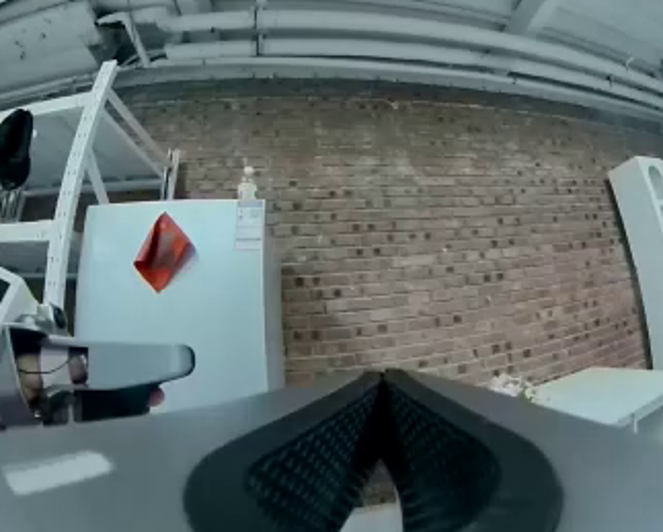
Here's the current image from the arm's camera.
(1) camera to the spot at pixel (179, 13) distance pls
Solution: 1.26 metres
(2) which is nearer, the spot at pixel (245, 220) or the spot at pixel (600, 218)
Solution: The spot at pixel (245, 220)
(3) For this image, determine the depth of the spot at pixel (347, 403).
Solution: 0.09 metres
(4) Estimate the camera's range to the spot at pixel (323, 66).
Solution: 1.42 metres
